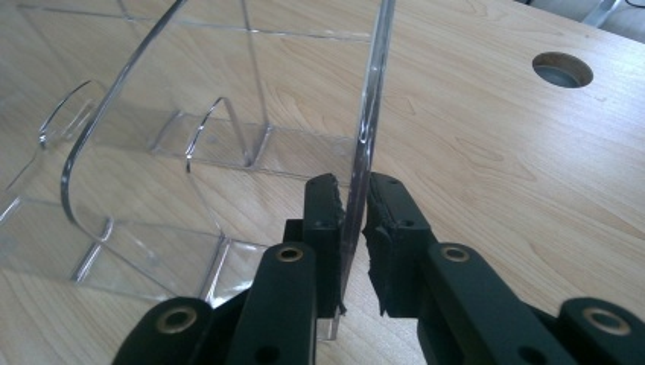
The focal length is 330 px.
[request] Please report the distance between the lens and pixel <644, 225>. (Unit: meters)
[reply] I'd estimate 0.212 meters.
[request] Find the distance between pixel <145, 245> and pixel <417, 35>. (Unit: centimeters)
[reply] roughly 30.2 centimeters
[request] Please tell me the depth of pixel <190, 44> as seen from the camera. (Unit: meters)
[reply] It's roughly 0.327 meters from the lens.
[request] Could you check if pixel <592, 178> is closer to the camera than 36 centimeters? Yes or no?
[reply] yes
